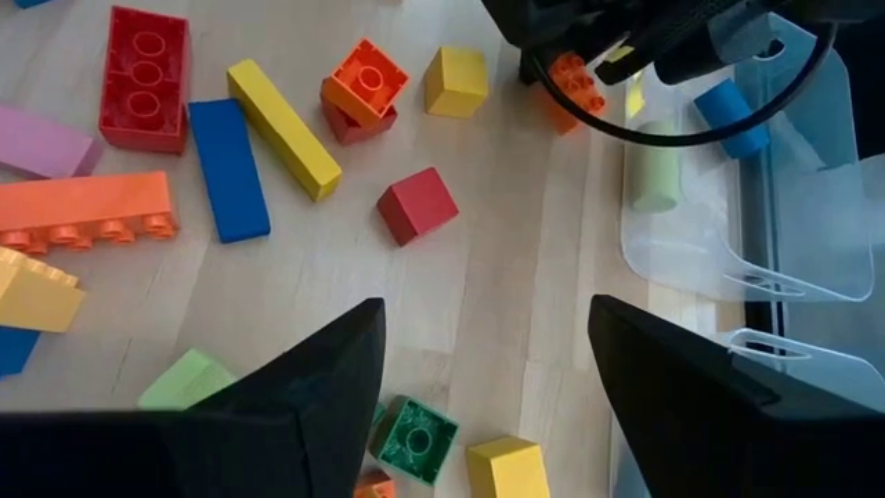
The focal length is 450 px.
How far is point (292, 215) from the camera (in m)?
0.244
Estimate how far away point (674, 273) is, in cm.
33.8
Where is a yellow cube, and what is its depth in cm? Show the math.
Position in the image: (457, 78)
Edges: (456, 49), (456, 116)
Size in pixels = 116 - 49 = 67 px
Actual size ~ 4.0 cm
Distance from the camera = focal length * actual size / size in pixels = 450 * 4.0 / 67 = 26.9 cm
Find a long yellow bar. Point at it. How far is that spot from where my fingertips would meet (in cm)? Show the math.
Where the fingertips would meet: at (488, 327), depth ~ 10.9 cm
Long yellow bar: at (274, 119), depth ~ 22.8 cm
Forward = object depth - fingertip depth = 22.8 - 10.9 = 11.9 cm
Right of the fingertips ~ -9.7 cm
Down from the fingertips ~ -8.5 cm
Total distance = sqrt(forward**2 + right**2 + down**2) = sqrt(11.9**2 + (-9.7)**2 + (-8.5)**2) = 17.5 cm
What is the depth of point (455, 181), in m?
0.286
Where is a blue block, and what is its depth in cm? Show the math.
Position in the image: (216, 116)
Edges: (212, 102), (246, 239)
Size in pixels = sqrt((246 - 212)**2 + (239 - 102)**2) = 141 px
Actual size ~ 7.4 cm
Distance from the camera = focal length * actual size / size in pixels = 450 * 7.4 / 141 = 23.6 cm
